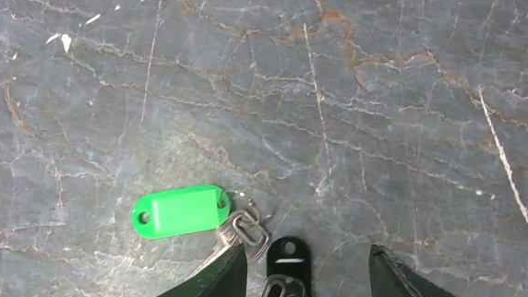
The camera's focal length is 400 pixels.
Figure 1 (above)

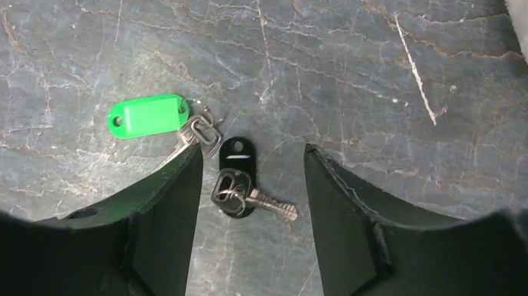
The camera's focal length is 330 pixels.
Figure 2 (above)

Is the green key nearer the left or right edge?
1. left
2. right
1
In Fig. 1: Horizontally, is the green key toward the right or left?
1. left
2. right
1
